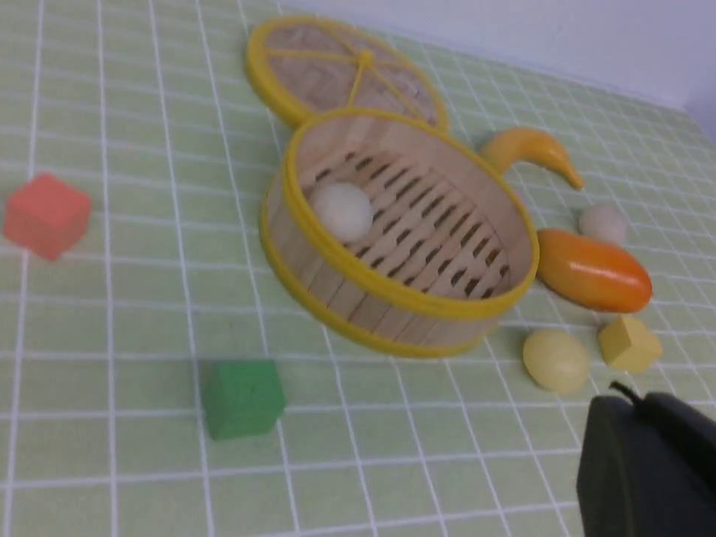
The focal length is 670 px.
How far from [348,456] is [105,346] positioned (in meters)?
0.161

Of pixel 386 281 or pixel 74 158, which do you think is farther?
pixel 74 158

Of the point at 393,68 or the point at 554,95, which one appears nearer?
the point at 393,68

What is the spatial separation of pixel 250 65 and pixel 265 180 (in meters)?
0.147

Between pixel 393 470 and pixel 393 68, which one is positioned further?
pixel 393 68

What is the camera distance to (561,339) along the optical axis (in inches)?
20.87

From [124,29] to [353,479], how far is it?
0.459 metres

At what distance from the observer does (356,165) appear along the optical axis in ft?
1.933

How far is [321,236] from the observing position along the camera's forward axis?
0.452 m

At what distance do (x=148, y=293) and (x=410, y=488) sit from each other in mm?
209

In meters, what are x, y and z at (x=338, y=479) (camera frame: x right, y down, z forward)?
(-0.011, 0.127, 0.406)

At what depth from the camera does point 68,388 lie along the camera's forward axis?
374mm

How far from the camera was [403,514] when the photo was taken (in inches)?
16.12

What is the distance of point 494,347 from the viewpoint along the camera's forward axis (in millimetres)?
550

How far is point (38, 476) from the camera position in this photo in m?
0.335

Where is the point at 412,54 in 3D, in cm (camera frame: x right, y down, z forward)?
(6.9, -27.2, 85.8)

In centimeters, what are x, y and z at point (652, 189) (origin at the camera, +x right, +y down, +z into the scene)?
(39.5, -10.5, 90.0)

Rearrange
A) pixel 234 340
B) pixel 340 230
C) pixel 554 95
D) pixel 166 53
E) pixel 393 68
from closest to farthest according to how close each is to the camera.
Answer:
pixel 234 340
pixel 340 230
pixel 166 53
pixel 393 68
pixel 554 95

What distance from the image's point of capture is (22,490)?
1.075ft

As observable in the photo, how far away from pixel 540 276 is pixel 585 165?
318 millimetres

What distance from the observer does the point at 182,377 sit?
16.07 inches

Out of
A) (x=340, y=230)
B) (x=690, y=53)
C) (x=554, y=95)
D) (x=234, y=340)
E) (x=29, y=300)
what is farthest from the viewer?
(x=690, y=53)

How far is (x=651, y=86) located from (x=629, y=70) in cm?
7.2
